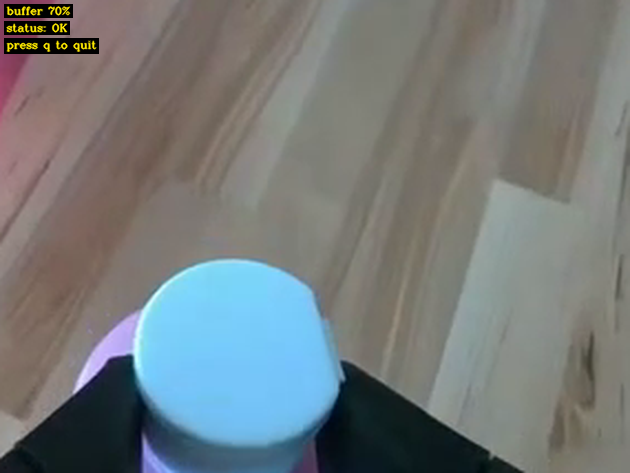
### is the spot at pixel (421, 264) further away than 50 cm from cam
no

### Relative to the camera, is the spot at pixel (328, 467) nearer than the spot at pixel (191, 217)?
yes

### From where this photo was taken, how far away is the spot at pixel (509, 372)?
~28.7 cm

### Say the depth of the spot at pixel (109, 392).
~8.8 cm

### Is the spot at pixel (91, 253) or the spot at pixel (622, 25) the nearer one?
the spot at pixel (91, 253)

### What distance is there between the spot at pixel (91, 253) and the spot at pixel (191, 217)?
~4.4 cm

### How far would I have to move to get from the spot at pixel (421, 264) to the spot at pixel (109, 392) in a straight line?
~22.6 cm

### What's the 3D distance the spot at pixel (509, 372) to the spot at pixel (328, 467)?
~20.5 cm

